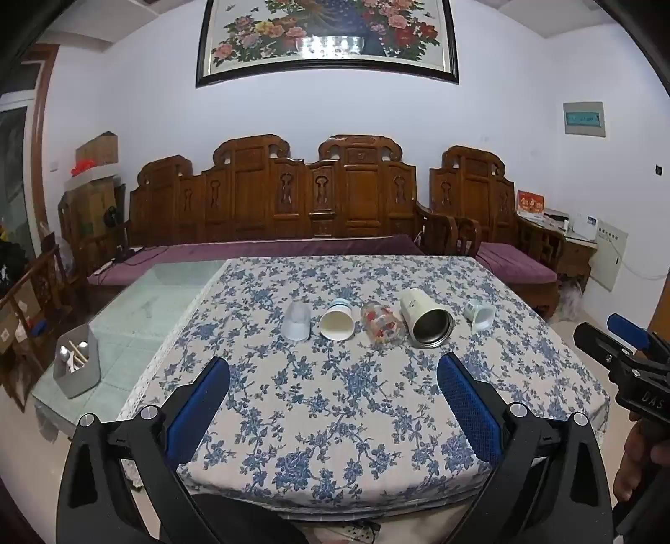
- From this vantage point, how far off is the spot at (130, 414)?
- 30.5 centimetres
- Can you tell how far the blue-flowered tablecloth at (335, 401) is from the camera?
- 38.6 centimetres
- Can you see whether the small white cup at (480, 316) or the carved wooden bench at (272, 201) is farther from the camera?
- the carved wooden bench
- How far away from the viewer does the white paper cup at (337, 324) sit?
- 51.9 centimetres
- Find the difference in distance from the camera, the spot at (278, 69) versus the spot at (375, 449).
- 91.7 centimetres
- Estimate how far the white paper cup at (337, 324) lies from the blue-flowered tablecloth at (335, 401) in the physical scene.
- 17.2 centimetres
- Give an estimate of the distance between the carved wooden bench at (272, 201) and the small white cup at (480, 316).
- 138.3 centimetres
